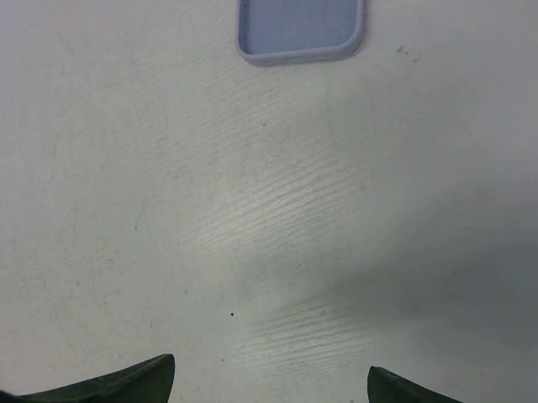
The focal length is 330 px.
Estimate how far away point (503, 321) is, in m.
0.155
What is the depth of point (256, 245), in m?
0.192
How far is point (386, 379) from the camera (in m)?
0.101
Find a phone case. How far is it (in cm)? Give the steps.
Location: (279, 31)
Edges: (236, 32), (362, 32)
Apparent span = 362 - 236 = 126 px
Physical span ≈ 6.9 cm
Distance from the camera = focal length × physical span / apparent span = 330 × 6.9 / 126 = 18.1 cm
